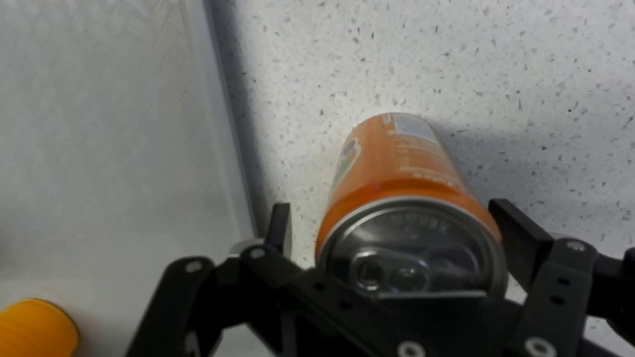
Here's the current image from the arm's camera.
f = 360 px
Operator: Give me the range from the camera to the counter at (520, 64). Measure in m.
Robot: 0.174 m.
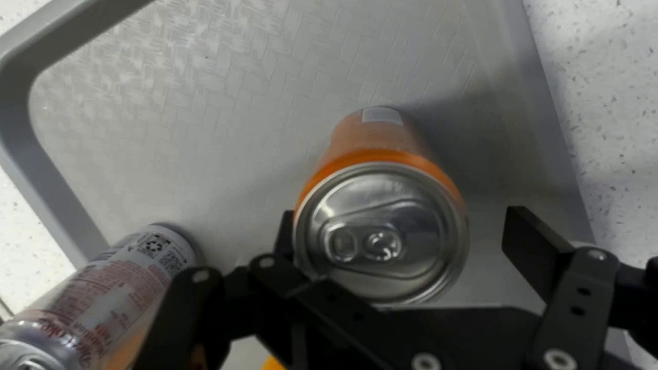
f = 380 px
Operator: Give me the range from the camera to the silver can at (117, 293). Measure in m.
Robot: 0.190 m.
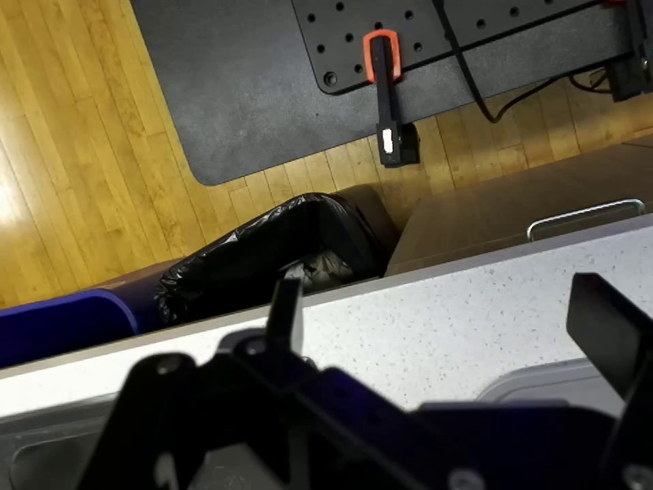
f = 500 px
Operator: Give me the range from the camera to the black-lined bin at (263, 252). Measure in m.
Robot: 0.858 m.
